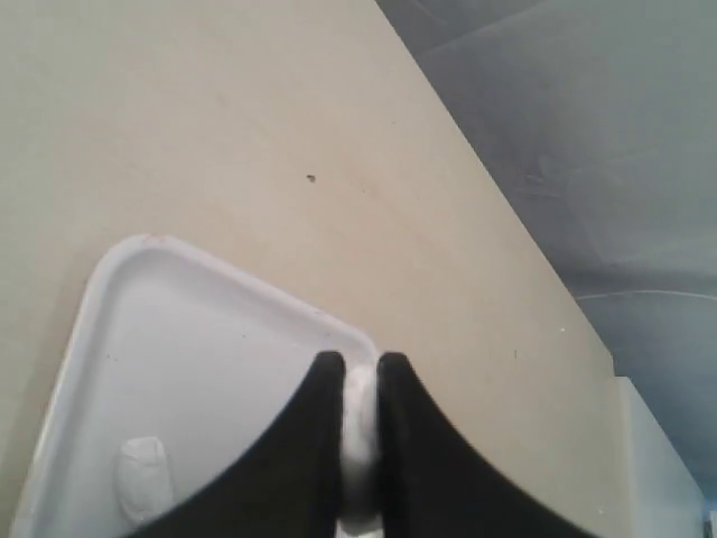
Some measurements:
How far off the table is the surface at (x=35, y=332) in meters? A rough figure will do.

0.00 m

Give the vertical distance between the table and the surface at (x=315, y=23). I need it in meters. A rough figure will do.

0.00 m

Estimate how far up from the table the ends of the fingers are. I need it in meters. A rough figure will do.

0.12 m

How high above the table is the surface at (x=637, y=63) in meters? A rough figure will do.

0.16 m

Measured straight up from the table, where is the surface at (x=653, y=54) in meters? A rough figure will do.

0.17 m

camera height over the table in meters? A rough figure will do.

0.19 m

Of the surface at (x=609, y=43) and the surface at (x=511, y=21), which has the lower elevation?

the surface at (x=511, y=21)

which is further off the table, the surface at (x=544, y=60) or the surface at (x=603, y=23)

the surface at (x=603, y=23)

